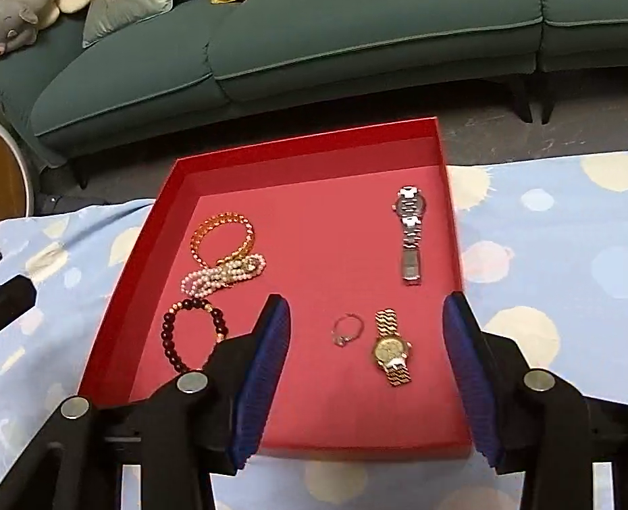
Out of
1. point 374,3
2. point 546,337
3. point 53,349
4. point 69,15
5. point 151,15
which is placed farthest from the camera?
point 69,15

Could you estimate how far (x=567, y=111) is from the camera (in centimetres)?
84.4

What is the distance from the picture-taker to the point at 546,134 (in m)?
0.826

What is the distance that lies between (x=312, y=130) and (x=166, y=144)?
0.546 metres

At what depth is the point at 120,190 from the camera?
1.247m

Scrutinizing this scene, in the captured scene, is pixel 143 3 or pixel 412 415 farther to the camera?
pixel 143 3

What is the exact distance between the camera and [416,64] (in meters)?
0.729

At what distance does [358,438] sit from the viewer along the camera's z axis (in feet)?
0.725

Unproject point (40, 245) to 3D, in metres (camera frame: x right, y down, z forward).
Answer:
(-0.342, 0.002, 0.437)

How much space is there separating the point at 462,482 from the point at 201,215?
0.310m

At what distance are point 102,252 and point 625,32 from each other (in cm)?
93.6

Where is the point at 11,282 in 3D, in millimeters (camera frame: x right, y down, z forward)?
(-162, 21, 178)

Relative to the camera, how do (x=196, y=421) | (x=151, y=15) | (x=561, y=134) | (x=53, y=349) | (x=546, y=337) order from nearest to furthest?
(x=196, y=421), (x=546, y=337), (x=53, y=349), (x=561, y=134), (x=151, y=15)

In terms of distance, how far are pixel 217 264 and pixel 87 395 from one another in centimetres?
14.8

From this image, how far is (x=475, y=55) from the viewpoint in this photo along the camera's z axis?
0.699 metres

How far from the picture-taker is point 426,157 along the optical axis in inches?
12.86

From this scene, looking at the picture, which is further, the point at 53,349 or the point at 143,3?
the point at 143,3

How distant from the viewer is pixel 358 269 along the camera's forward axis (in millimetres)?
295

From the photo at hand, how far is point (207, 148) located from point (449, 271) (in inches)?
43.14

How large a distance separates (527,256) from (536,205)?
1.88 inches

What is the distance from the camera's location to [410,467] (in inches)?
7.94

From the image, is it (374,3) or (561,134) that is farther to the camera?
(561,134)

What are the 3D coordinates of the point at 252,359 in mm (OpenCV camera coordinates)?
(-14, 24, 92)
